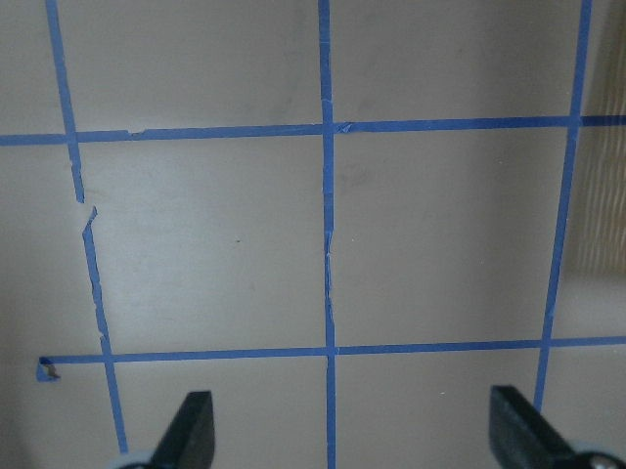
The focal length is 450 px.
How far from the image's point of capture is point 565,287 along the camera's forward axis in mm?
486

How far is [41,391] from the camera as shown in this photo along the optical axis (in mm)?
512

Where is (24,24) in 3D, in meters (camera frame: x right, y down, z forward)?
(-0.260, -0.188, 0.404)

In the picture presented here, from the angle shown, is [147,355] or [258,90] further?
[147,355]

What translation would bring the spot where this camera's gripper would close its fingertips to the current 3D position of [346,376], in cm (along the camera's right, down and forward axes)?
(2.4, 10.3, 35.3)

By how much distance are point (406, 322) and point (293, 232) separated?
159 mm

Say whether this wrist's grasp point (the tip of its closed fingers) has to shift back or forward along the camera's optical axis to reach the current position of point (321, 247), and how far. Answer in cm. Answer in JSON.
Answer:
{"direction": "forward", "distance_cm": 30.9}

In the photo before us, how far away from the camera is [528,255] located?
18.71 inches

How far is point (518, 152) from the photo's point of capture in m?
0.445

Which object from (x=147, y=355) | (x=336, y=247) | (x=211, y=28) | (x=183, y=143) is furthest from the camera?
(x=147, y=355)

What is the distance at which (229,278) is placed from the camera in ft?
1.566

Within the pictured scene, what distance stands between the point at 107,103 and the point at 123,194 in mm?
88

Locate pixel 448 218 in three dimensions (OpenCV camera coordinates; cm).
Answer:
(13.5, -1.6, 46.2)

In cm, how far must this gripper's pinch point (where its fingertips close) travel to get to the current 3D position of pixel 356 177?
31.2

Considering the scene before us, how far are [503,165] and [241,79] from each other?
10.47 inches

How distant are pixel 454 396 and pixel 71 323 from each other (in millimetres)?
432

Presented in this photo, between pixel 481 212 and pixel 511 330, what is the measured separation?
142 mm

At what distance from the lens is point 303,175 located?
1.467 feet

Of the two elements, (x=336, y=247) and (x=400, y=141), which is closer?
(x=400, y=141)

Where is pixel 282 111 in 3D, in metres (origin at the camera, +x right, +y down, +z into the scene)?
(-0.031, -0.116, 0.430)

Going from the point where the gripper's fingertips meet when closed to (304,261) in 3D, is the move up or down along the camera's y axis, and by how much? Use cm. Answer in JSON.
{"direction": "up", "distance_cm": 3.0}

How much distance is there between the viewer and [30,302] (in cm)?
48.0

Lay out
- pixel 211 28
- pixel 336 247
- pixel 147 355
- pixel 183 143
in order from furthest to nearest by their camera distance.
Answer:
pixel 147 355 > pixel 336 247 > pixel 183 143 > pixel 211 28

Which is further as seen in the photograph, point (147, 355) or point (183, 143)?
point (147, 355)

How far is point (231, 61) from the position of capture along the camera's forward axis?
1.365ft

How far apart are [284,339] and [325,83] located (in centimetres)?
27.0

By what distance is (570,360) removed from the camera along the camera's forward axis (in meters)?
0.512
